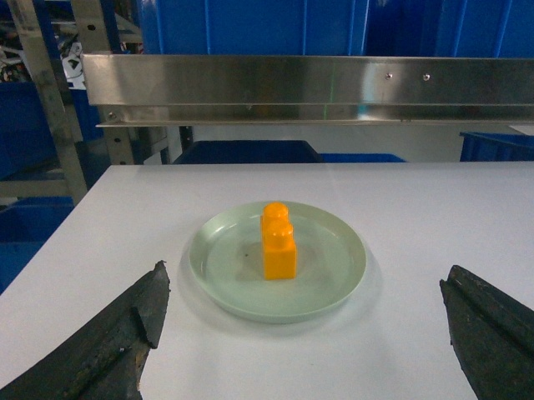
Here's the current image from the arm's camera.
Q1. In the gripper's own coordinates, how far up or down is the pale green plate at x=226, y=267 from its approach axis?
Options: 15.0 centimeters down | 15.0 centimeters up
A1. 15.0 centimeters down

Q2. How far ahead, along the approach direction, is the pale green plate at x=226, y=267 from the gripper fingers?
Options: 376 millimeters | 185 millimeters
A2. 185 millimeters

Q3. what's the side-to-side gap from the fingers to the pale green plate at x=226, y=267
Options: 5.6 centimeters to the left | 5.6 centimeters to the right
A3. 5.6 centimeters to the left

